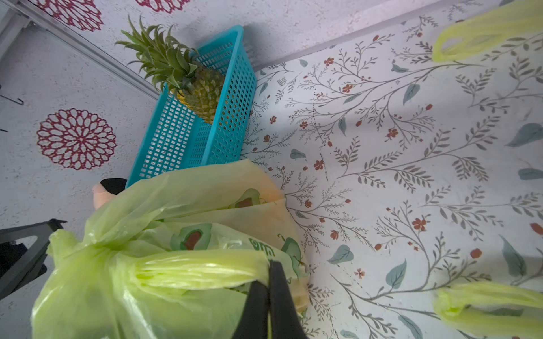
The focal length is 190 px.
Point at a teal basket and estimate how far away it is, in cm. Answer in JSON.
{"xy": [183, 143], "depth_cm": 52.1}
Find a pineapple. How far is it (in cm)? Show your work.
Position in the image: (195, 82)
Endpoints: (158, 83), (190, 48)
Size in pixels = √((190 - 158)² + (83 - 48)²) = 47 px
True size ≈ 8.0 cm
Distance from the camera = focal length × true size / size in pixels = 190 × 8.0 / 47 = 32.3 cm
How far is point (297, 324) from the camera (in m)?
0.060
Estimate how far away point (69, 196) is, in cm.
55.2
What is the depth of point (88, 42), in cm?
55.5
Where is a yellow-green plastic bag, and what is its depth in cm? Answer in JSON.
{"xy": [459, 302], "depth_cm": 17.2}
